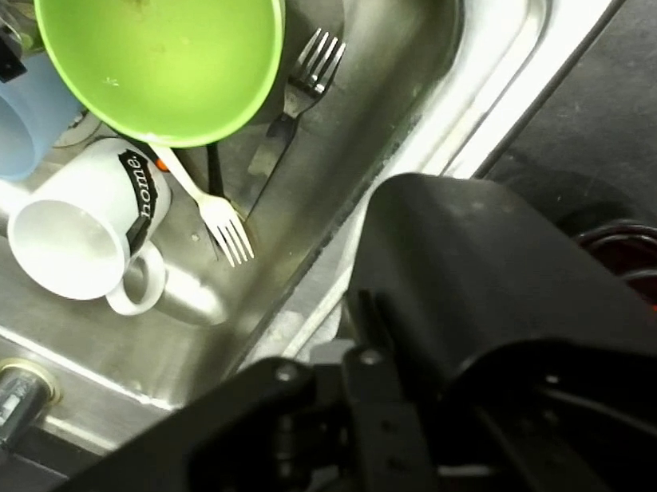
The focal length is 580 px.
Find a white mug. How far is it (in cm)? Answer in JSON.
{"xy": [89, 218], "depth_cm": 41.0}
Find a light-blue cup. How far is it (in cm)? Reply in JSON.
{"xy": [0, 121], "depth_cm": 43.4}
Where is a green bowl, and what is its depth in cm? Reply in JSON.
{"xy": [163, 47], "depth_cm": 38.4}
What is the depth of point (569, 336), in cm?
10.6
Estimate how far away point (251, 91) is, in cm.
34.4
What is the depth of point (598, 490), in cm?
8.0
